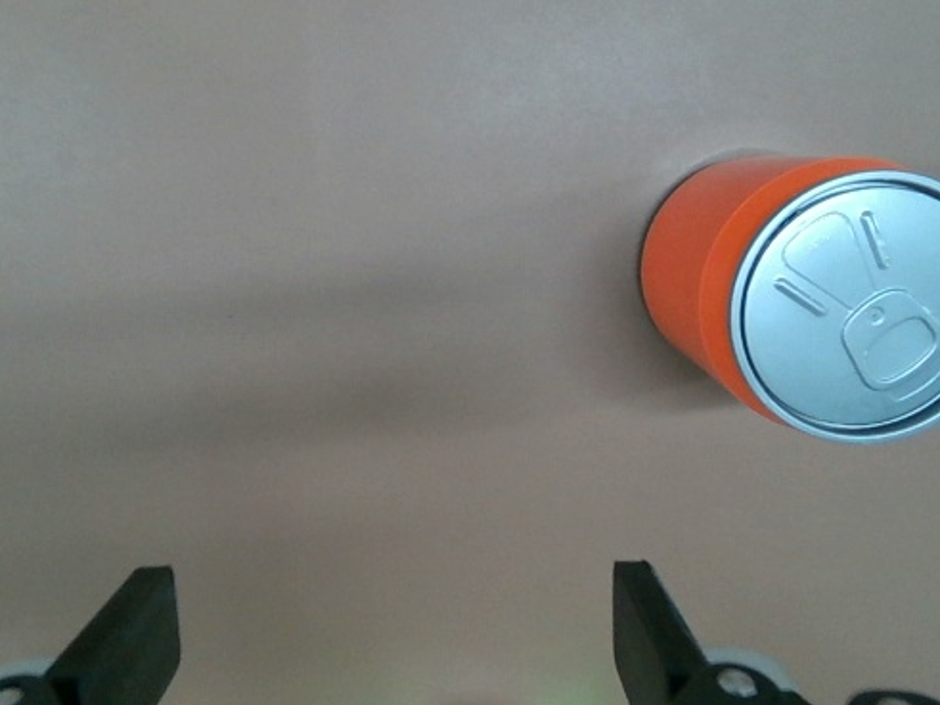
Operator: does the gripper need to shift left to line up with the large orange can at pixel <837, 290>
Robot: No.
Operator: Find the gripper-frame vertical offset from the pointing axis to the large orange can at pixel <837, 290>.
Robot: Up 3.6 centimeters.
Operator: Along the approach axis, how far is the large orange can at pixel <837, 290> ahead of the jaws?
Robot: 27.5 centimeters.
